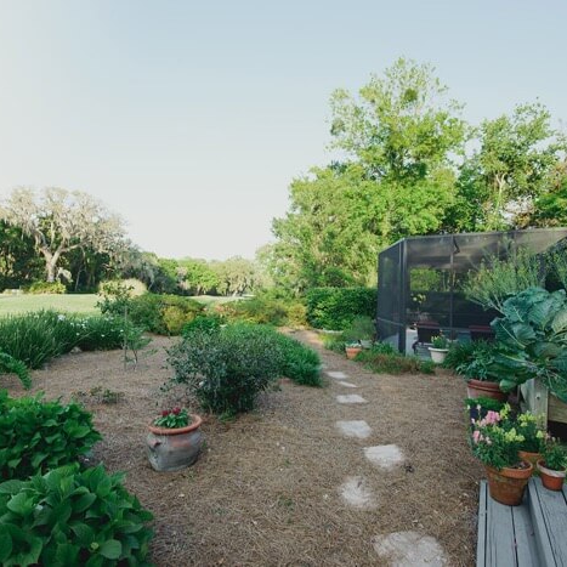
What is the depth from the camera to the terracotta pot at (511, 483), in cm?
235.7
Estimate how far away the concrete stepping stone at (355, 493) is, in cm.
261.1
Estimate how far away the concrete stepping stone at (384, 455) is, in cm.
322.7
